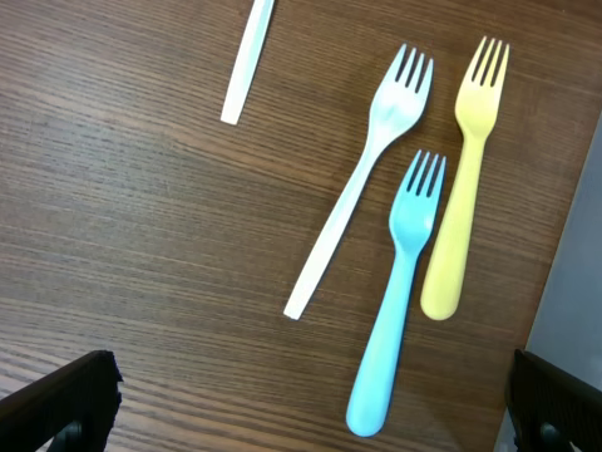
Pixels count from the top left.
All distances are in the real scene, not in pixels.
| straight-line distance the spot at pixel 435,217 to the spot at pixel 113,301 | 18 cm. |
| straight-line distance the spot at pixel 90,74 to the spot at pixel 434,408 | 26 cm. |
| straight-line distance the spot at pixel 79,421 to the spot at pixel 11,275 | 17 cm. |
| camera depth of the spot at pixel 90,74 | 22 cm. |
| deeper object, the spot at pixel 113,301 vs the spot at pixel 79,421 | The spot at pixel 113,301. |
| the spot at pixel 435,217 depth | 23 cm. |
| measured depth of the spot at pixel 434,408 | 23 cm. |
| the spot at pixel 11,275 camera depth | 21 cm. |
